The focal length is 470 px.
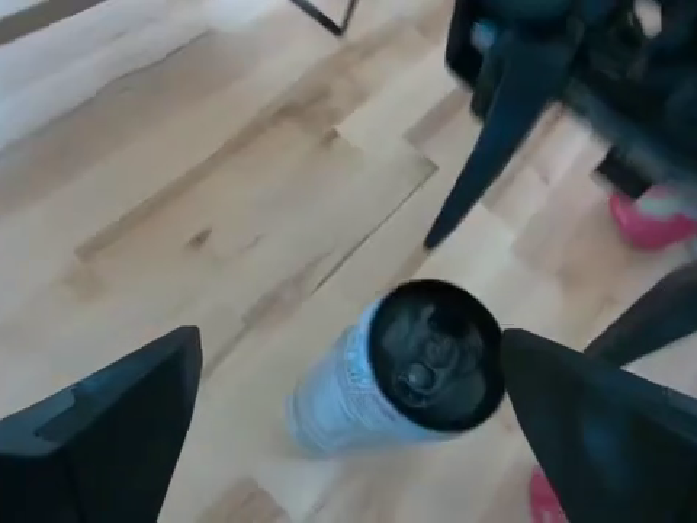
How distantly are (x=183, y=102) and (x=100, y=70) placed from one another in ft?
0.229

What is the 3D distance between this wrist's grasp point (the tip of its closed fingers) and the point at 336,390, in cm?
8.9

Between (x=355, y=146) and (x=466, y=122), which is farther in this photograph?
(x=466, y=122)

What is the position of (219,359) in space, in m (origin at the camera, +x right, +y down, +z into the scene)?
(-0.083, 0.063, 0.294)

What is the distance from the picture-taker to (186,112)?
1.204 feet

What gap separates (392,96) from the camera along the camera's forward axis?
0.441m

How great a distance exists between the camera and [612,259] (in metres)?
0.433

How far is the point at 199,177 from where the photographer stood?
0.346m

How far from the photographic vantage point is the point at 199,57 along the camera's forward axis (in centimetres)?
39.5

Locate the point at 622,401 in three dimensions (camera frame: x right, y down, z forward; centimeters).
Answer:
(4.1, 2.1, 7.4)

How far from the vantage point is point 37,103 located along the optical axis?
1.087 ft

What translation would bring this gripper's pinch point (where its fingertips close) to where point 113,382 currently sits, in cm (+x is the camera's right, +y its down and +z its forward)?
(-3.8, -0.1, -3.8)

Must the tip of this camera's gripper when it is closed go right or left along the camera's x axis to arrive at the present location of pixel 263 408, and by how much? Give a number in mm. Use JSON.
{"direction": "left", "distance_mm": 54}

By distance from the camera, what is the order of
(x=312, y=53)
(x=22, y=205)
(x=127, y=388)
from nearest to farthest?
(x=127, y=388)
(x=22, y=205)
(x=312, y=53)

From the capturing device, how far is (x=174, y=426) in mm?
88

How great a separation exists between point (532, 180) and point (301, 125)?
217 mm

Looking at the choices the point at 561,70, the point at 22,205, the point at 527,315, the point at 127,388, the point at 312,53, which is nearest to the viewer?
the point at 127,388

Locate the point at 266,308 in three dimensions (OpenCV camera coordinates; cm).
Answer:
(-5.7, 3.2, 31.8)

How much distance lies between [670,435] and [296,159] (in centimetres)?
34.1

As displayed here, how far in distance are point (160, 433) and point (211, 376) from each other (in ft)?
0.714

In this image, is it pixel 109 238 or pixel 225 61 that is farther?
pixel 225 61

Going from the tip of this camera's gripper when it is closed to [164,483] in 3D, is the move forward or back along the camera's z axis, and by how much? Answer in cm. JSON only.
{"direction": "back", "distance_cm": 2.5}

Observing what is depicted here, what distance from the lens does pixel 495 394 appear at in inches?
6.44

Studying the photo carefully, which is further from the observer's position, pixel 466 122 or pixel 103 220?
pixel 466 122

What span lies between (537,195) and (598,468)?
0.395m

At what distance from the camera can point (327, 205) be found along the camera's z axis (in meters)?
0.368

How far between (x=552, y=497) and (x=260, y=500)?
179 millimetres
